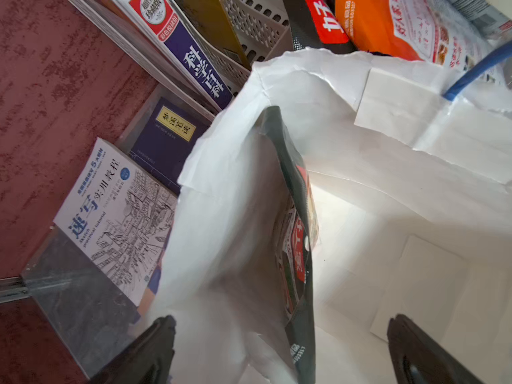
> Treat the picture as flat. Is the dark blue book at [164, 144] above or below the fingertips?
The dark blue book at [164, 144] appears above the fingertips in the picture.
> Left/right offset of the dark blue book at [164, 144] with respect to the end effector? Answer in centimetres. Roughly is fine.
Probably 23 cm left.
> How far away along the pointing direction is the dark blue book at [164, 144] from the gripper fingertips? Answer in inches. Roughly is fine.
Estimated 15 in.
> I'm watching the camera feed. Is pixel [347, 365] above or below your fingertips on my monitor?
In the picture, pixel [347, 365] is below the fingertips.
